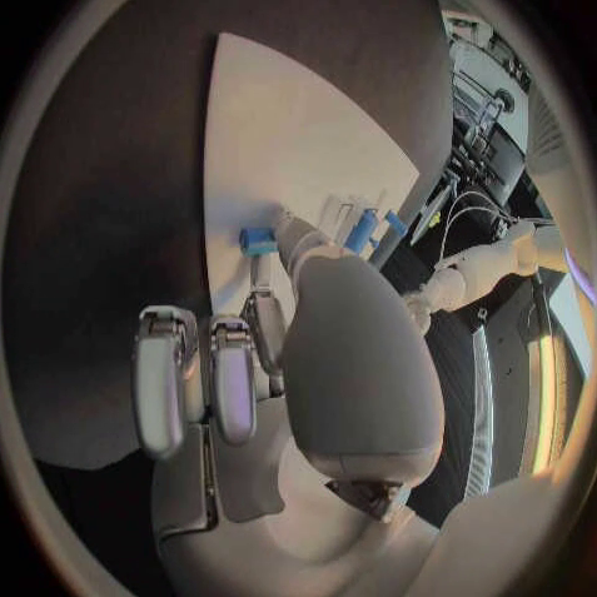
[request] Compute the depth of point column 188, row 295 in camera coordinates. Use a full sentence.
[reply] From where the picture was taken, point column 188, row 295 is about 0.109 m away.
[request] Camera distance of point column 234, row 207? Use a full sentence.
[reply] The z-distance from the camera to point column 234, row 207 is 0.090 m.
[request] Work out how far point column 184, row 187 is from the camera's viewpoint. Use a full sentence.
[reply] From the lens, point column 184, row 187 is about 0.065 m away.
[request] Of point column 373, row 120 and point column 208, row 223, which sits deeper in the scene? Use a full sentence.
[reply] Of point column 373, row 120 and point column 208, row 223, the camera is farther from point column 373, row 120.
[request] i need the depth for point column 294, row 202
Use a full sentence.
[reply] The estimated depth of point column 294, row 202 from the camera is 0.121 m.
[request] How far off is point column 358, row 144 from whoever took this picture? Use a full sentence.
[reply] Looking through the camera, point column 358, row 144 is about 0.120 m away.
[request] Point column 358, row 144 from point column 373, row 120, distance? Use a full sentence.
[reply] The segment joining point column 358, row 144 and point column 373, row 120 has a length of 0.026 m.
